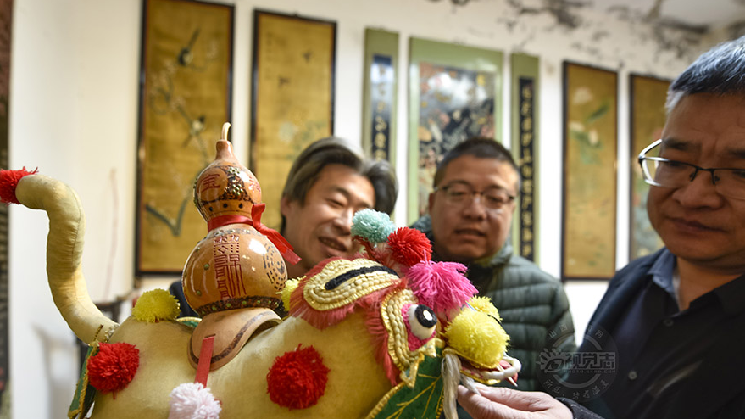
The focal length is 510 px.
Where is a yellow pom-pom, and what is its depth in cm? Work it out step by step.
Location: (477, 337)
Edge pixels: (454, 318), (502, 358)
Span in the image = √((502 - 454)² + (358 - 318)²) = 62 px
True span ≈ 5.0 cm
Depth = focal length × true span / span in the image = 510 × 5.0 / 62 = 41.1 cm
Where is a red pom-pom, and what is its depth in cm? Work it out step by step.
Location: (297, 379)
Edge pixels: (274, 403), (320, 354)
Span in the image = √((320 - 274)² + (403 - 354)²) = 67 px
True span ≈ 5.1 cm
Depth = focal length × true span / span in the image = 510 × 5.1 / 67 = 38.8 cm
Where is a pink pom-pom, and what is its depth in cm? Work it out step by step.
Location: (441, 286)
Edge pixels: (407, 273), (471, 297)
Span in the image = √((471 - 407)² + (297 - 273)²) = 68 px
True span ≈ 5.6 cm
Depth = focal length × true span / span in the image = 510 × 5.6 / 68 = 42.0 cm
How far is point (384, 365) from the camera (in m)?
0.404
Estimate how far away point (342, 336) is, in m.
0.412
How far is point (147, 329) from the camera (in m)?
0.469
